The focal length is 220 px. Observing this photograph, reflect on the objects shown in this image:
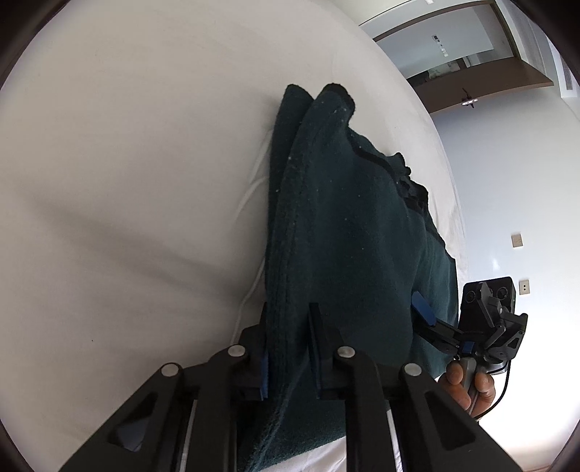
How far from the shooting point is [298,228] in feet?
0.384

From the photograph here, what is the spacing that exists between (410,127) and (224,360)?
60.3 cm

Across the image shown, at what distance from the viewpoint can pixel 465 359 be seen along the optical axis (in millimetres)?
191

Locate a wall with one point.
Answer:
(508, 181)

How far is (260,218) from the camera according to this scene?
0.406 ft

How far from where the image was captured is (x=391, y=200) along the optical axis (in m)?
0.183

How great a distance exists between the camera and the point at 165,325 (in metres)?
0.083

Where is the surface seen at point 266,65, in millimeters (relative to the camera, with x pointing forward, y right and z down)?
(150, -22, -169)

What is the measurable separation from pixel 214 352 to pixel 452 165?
213.6 centimetres

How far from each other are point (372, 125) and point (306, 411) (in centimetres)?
32.7

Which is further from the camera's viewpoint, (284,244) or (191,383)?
(284,244)

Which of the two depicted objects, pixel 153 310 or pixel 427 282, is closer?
pixel 153 310

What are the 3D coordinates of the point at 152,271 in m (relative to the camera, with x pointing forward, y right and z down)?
(0.083, -0.060, 0.009)

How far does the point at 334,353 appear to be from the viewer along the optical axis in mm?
79

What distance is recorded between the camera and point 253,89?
0.445 feet

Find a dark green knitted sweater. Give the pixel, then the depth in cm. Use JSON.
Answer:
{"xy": [347, 226], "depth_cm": 14.5}

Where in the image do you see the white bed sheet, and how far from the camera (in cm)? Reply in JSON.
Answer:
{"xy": [127, 181], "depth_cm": 7.9}

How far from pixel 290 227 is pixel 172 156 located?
7.2cm

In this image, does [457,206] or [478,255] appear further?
[478,255]

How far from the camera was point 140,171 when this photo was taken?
0.274ft
